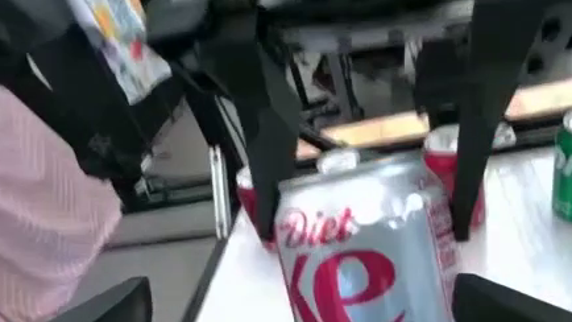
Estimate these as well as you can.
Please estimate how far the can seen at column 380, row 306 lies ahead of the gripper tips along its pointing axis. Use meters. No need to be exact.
approx. 0.02 m
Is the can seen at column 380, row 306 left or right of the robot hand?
right
